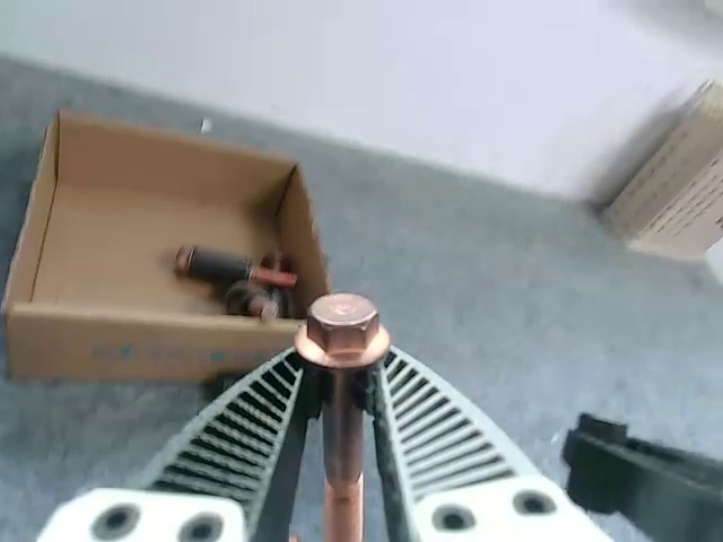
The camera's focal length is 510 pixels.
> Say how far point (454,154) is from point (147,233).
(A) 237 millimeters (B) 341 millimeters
(B) 341 millimeters
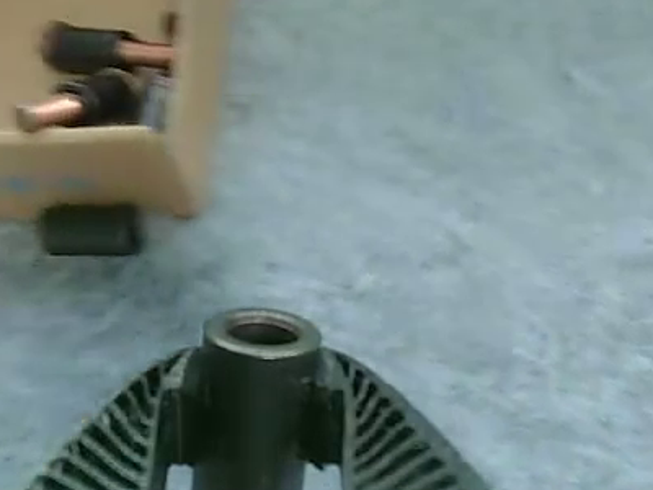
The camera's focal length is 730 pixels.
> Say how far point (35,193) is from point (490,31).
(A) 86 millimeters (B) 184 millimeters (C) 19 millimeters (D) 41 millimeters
(B) 184 millimeters
